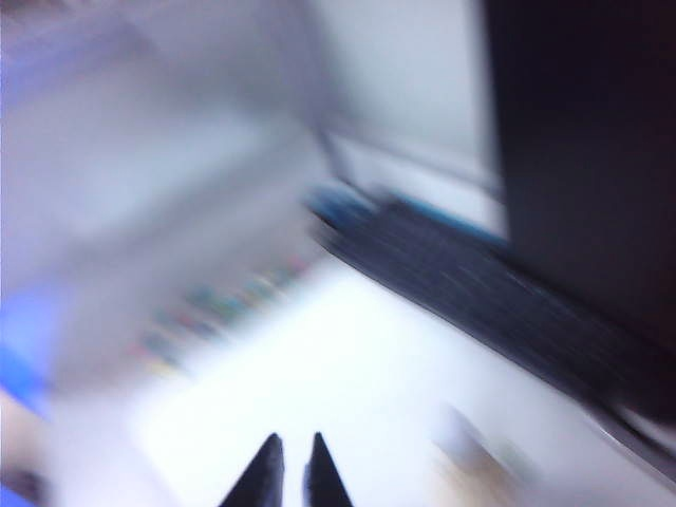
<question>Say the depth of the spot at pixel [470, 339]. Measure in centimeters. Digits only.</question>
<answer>51.6</answer>
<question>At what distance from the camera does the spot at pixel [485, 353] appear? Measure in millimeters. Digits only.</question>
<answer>497</answer>
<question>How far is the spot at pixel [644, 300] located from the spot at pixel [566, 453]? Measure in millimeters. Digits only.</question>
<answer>147</answer>
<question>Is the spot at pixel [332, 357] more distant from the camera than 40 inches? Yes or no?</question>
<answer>No</answer>
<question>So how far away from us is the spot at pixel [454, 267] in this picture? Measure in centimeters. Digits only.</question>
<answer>57.3</answer>
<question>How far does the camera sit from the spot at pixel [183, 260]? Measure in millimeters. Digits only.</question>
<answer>790</answer>
